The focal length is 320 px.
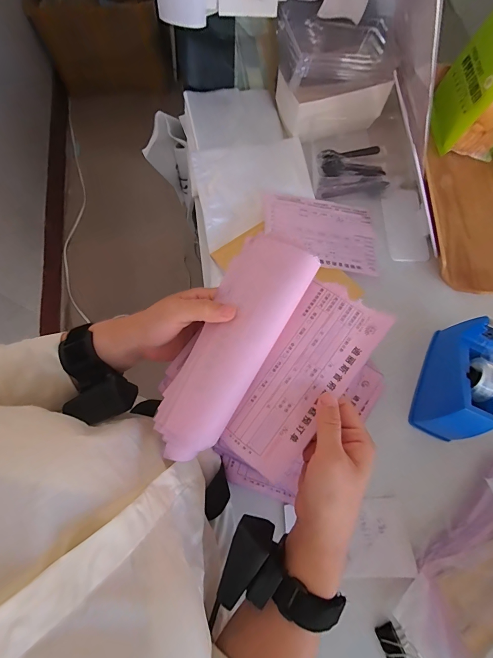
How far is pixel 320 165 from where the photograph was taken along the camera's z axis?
1.690 feet

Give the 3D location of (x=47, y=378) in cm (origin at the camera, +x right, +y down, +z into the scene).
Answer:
(-19.0, 4.8, 30.4)

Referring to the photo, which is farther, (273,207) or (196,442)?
(273,207)

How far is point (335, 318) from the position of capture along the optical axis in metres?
0.297

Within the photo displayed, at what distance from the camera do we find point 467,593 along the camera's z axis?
33.7 cm

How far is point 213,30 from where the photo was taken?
579mm

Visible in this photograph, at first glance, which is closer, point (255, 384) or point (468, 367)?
point (255, 384)

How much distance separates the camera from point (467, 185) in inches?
21.06

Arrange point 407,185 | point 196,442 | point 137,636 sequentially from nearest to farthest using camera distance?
point 137,636 < point 196,442 < point 407,185

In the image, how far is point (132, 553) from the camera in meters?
0.185

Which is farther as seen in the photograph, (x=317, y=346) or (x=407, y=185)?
(x=407, y=185)

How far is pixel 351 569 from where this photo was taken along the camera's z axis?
36.4 centimetres

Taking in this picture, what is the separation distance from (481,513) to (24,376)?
0.520m

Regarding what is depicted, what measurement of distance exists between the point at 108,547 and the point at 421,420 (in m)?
0.371

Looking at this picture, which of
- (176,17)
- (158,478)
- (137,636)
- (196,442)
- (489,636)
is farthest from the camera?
(176,17)

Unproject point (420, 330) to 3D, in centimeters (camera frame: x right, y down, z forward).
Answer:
(24.8, 0.2, 45.4)

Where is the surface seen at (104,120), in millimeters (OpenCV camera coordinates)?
(-779, -1140, 1740)

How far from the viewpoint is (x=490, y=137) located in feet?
1.687

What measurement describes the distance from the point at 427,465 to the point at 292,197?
16.33 inches

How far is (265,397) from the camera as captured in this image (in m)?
0.299

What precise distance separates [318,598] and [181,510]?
0.127 metres

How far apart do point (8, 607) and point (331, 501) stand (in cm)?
20.5

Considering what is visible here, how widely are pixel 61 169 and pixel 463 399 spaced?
182.0cm
